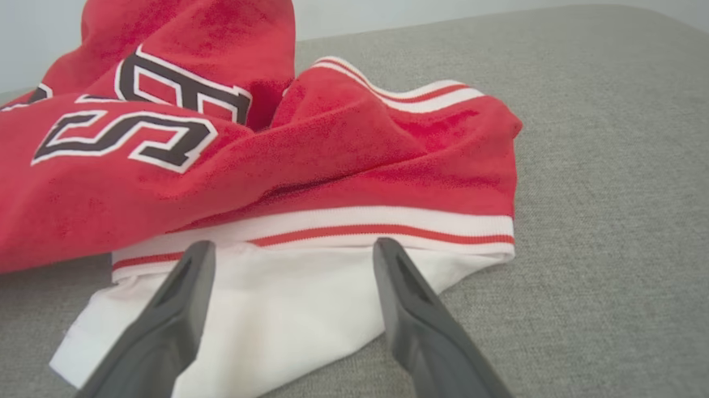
Input: How far apart are point (144,285) and the white panel near (275,315) in real space, point to point (cm)? No need to be exact. Just the number.
Output: 6
Input: How far off is the white panel near (275,315) from whoever took this picture (cm)? No need to be exact. Just the number.
Output: 15
Input: Guess how far point (288,206) is from the lens. Answer in cm. No need to be exact. Just the number.
Output: 17
Input: How far does the camera sit from point (66,75) (cm)? No need to be exact. Just the number.
Output: 19
Input: Tell me the distance from the viewpoint to point (681,376). Answer in cm. No need to be exact. Just the number.
Output: 13
Input: dist point (288,206) to point (66,75) (cm)? No need to be exact. Just the number.
Output: 14
Input: I'm checking: point (19,160) further than 7 centimeters from the camera? (yes/no)
Output: yes
Input: Depth to point (57,218), please. Answer in cm. No need to be exact. Just the number.
Output: 14
